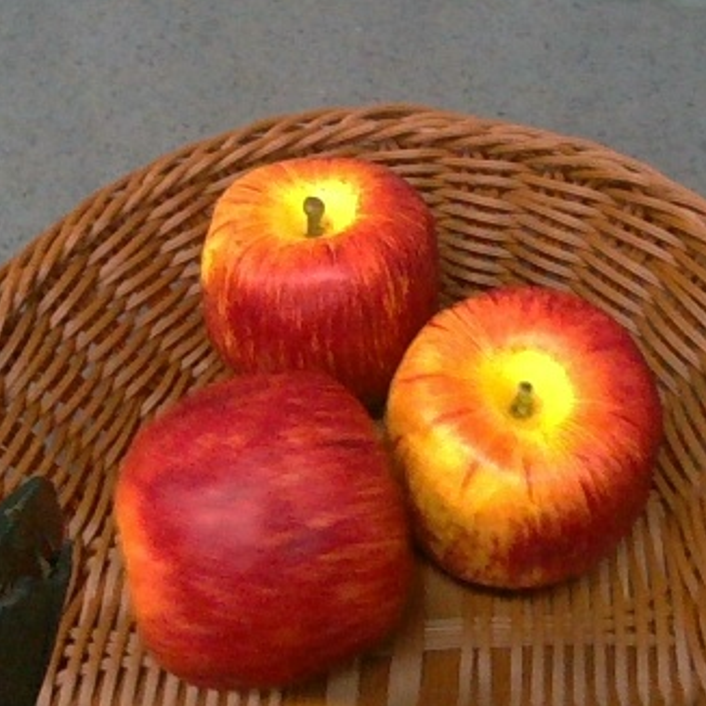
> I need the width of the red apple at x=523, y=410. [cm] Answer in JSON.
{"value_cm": 6.1}
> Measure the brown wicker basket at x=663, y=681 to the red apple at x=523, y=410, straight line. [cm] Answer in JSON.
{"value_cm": 8.0}
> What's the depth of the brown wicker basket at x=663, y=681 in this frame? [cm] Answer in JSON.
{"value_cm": 21.2}
